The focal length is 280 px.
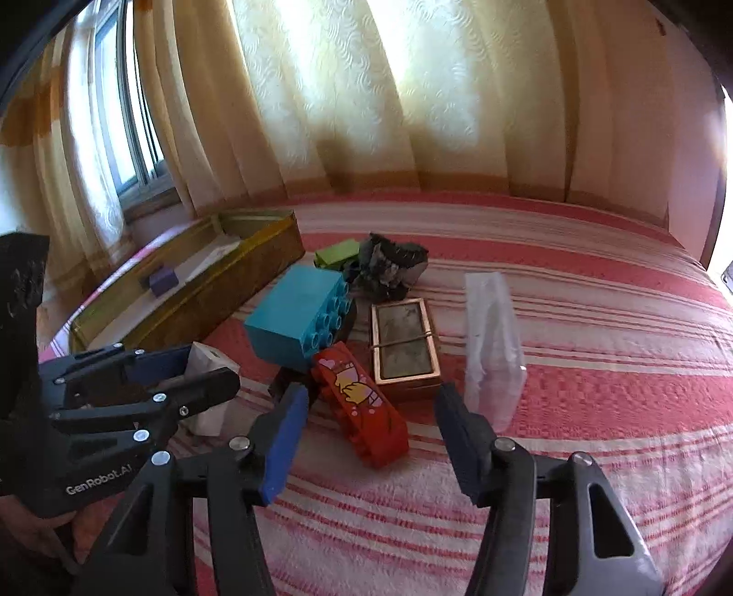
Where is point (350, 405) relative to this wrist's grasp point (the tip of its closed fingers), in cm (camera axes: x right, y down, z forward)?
(-1.0, 0.4, -0.7)

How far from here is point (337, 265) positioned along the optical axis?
22.7cm

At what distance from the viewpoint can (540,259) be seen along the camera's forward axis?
0.810 feet

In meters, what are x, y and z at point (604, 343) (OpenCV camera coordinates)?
(0.176, 0.020, 0.156)

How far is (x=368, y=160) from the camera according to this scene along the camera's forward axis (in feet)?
1.387

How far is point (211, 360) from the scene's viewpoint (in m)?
0.139

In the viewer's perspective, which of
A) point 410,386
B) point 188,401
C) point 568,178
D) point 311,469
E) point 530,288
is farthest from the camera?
point 568,178

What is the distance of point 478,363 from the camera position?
0.358 feet

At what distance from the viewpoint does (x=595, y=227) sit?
0.295 metres

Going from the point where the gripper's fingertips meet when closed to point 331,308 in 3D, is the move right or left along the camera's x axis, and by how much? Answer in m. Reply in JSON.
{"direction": "left", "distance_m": 0.024}

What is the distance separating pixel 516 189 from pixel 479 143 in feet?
0.330

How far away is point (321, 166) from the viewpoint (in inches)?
17.77

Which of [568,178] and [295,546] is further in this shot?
[568,178]

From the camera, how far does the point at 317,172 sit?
456 millimetres

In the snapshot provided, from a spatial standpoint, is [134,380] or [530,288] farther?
[530,288]

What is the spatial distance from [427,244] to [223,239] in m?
0.308

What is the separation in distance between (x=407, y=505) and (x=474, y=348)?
0.079 m

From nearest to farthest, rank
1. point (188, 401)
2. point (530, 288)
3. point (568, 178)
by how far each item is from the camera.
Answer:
1. point (188, 401)
2. point (530, 288)
3. point (568, 178)

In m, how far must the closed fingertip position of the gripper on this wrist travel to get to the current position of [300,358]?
0.047

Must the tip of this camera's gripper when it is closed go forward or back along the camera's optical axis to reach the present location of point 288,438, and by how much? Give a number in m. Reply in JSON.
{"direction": "back", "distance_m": 0.040}

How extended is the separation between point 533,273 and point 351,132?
0.362 metres

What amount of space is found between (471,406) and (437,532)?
6.2cm

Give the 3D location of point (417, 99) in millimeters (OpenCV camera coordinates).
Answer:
(73, -337, 339)

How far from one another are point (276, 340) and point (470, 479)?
0.119 meters

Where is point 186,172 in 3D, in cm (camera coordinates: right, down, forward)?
(-43.7, -34.2, 50.0)

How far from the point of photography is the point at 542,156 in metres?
0.332

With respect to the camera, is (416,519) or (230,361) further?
(230,361)
